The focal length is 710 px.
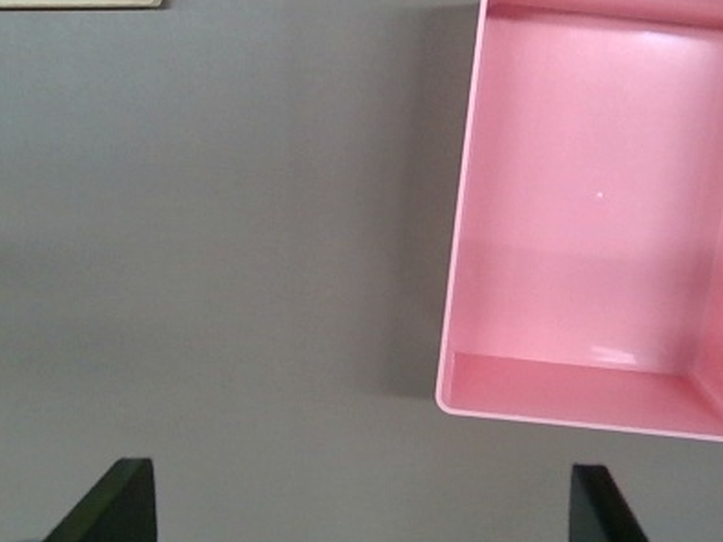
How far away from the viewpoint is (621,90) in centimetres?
55.5

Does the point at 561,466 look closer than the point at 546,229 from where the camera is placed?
No

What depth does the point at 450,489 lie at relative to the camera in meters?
0.663

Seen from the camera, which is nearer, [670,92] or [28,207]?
[670,92]

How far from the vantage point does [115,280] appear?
642 millimetres

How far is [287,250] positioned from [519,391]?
228 millimetres

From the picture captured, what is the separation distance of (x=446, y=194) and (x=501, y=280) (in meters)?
0.089

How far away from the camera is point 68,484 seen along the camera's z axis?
70.0 cm

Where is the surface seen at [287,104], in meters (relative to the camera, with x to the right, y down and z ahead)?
(-0.061, -0.139, 0.587)

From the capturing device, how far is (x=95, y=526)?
0.129 m

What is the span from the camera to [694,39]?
0.538m

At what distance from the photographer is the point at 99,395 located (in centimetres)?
67.3

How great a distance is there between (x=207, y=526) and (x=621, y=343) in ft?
1.383

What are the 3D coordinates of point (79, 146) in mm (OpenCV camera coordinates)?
(-240, -107, 615)

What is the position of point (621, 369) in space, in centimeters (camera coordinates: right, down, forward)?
(23.0, 8.7, 61.5)

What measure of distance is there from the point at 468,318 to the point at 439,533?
21.3cm

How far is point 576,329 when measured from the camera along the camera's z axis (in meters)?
0.611

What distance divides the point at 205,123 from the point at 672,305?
1.409 feet

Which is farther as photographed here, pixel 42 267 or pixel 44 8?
pixel 42 267

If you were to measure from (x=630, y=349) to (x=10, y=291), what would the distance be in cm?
55.3

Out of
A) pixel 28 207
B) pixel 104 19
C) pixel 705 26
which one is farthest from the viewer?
pixel 28 207

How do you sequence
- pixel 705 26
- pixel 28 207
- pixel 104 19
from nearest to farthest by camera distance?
1. pixel 705 26
2. pixel 104 19
3. pixel 28 207

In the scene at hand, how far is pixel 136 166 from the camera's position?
61.4 centimetres
